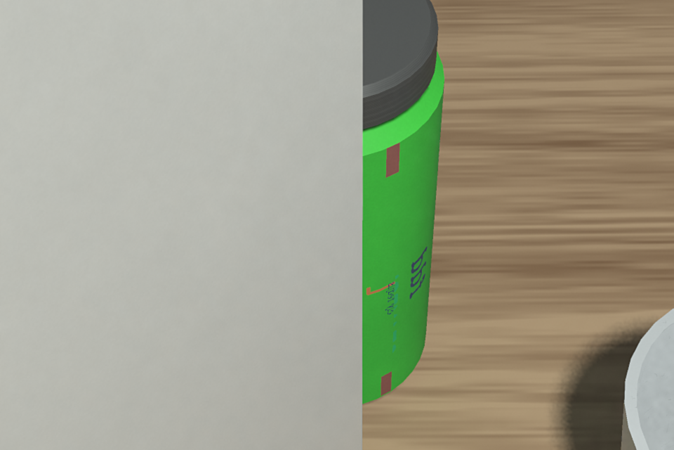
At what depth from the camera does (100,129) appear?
18.7 centimetres

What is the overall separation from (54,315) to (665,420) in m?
0.208

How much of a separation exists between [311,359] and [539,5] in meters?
0.294

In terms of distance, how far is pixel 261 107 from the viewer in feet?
0.727

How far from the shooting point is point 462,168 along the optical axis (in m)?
0.476

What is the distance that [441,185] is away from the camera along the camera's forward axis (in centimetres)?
47.0

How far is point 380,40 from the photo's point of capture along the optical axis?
30.5cm

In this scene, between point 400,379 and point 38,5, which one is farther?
point 400,379

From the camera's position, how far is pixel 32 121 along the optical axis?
0.568ft

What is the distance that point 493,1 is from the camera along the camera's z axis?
544 millimetres

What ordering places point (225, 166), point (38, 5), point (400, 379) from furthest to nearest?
point (400, 379) → point (225, 166) → point (38, 5)

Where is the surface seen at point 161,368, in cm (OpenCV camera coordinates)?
(-3.6, 2.9, 24.0)

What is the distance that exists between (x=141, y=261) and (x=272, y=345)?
0.069 meters

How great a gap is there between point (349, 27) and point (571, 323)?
22.2 centimetres

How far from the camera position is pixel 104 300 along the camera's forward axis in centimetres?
21.1

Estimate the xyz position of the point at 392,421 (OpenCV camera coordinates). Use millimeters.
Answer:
(19, 66, 400)

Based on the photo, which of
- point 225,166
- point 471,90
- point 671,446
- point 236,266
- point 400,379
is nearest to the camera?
point 225,166

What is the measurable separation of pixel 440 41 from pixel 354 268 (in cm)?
25.4

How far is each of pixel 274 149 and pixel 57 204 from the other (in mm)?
57

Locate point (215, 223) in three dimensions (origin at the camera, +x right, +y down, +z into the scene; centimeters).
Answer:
(-2.3, 0.0, 22.9)

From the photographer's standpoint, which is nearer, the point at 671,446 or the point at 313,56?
the point at 313,56

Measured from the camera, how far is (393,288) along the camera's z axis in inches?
14.05

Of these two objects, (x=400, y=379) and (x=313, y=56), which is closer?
(x=313, y=56)
